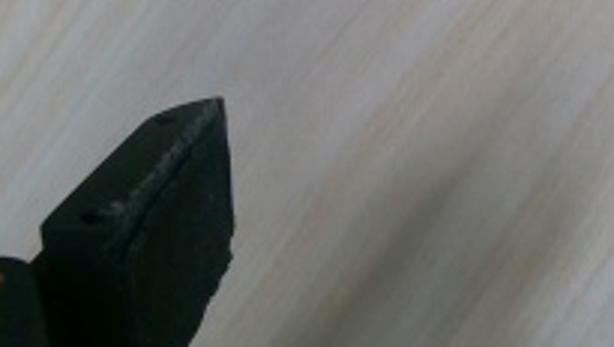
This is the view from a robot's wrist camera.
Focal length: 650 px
Q: Is the surface at (564, 25) nearer than 300 mm to the camera or not? Answer yes or no.
A: Yes
Q: What's the distance from my viewpoint to the surface at (471, 273)? I need it in millimeters. A rough figure will do.
A: Around 147 mm.
Q: Compare the depth of the surface at (336, 264) and the surface at (79, 225); which is closer to the camera?
A: The surface at (79, 225) is in front.
Q: Depth estimate for the surface at (274, 43), please. I need it in millimeters. A rough figure will do.
A: 156 mm or so.
Q: What's the range from the camera to the surface at (399, 169)? I need it in millimeters. A rough figure will do.
A: Its depth is about 151 mm.
Q: What's the depth of the surface at (579, 145) in this frame? I need it in millimeters. A rough figure will do.
A: Roughly 144 mm.
